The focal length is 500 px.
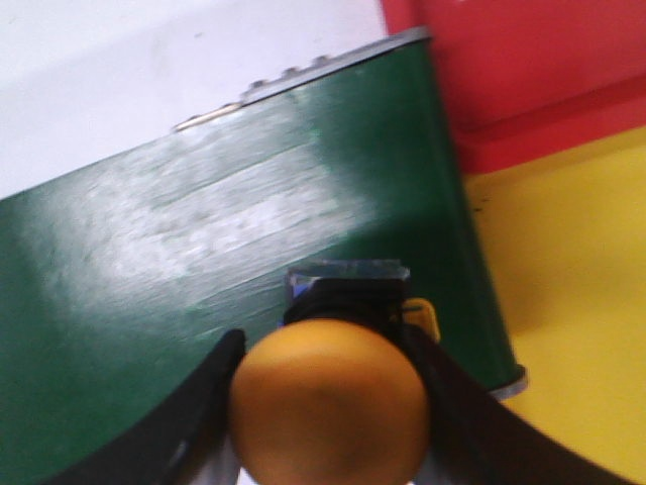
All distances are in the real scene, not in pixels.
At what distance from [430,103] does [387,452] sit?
0.15 m

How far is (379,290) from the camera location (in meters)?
0.11

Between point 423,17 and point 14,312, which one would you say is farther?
point 423,17

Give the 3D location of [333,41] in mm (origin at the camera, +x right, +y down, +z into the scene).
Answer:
(7, -103, 273)

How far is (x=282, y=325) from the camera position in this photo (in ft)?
0.36

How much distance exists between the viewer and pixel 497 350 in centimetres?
21.0

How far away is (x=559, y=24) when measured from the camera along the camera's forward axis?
0.26 meters

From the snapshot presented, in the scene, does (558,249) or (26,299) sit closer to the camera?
(26,299)

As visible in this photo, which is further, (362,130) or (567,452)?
(362,130)

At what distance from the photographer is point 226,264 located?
21.7cm

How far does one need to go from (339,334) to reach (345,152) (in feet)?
0.42

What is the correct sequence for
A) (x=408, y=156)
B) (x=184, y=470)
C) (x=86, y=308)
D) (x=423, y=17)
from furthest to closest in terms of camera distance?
(x=423, y=17) > (x=86, y=308) > (x=408, y=156) > (x=184, y=470)

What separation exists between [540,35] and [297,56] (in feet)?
0.42

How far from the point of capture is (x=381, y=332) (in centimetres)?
10.5

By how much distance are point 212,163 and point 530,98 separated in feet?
0.55

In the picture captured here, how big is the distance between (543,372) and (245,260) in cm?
17.8

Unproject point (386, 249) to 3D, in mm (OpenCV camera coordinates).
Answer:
(28, 8, 210)

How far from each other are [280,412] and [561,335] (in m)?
0.23

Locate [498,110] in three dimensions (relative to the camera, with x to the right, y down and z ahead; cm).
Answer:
(9.4, -6.3, 26.4)

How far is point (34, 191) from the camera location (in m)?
0.22

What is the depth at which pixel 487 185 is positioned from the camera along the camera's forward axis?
269 mm

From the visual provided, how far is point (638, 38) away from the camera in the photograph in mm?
254

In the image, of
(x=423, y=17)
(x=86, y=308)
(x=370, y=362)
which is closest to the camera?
(x=370, y=362)
